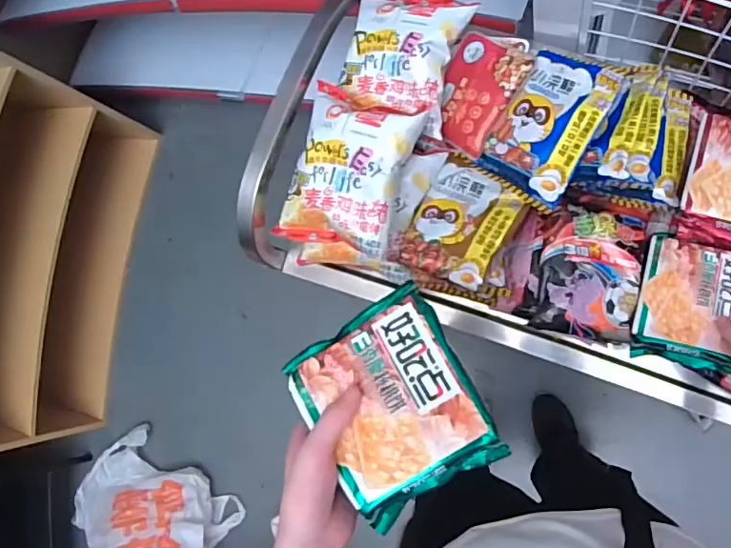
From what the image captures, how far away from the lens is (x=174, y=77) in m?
1.562

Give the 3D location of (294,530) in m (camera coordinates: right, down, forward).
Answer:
(-0.059, 0.180, 0.397)

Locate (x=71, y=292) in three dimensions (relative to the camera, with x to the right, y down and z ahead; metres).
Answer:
(-0.833, 0.010, 1.499)

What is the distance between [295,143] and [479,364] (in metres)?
0.864

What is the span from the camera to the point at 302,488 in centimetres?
40.1

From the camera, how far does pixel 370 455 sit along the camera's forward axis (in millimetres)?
417

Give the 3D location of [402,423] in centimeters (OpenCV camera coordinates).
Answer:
(2.6, 10.8, 41.5)

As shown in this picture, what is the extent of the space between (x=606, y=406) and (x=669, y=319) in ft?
2.582

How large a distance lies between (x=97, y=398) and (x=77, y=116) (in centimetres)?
81.9

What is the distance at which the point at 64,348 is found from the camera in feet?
4.948

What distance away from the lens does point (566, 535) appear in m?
0.418

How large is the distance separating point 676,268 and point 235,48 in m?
1.273

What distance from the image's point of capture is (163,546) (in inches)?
59.36

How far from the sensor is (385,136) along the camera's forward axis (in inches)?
23.74

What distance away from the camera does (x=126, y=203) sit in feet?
5.301

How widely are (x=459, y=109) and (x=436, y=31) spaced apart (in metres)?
0.097

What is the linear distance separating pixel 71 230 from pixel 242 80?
58.5 centimetres

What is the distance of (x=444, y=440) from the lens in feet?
1.323
